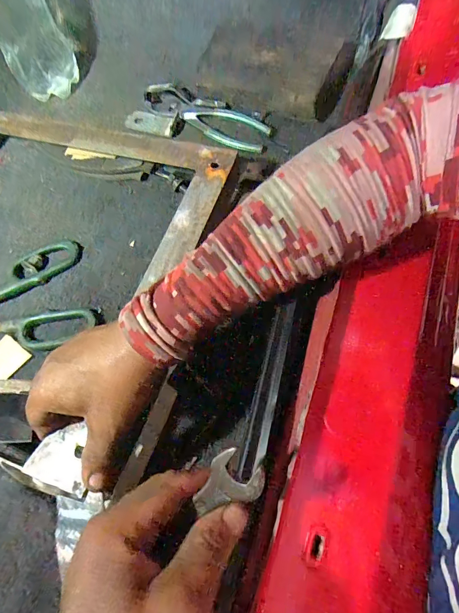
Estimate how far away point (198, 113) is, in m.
0.496
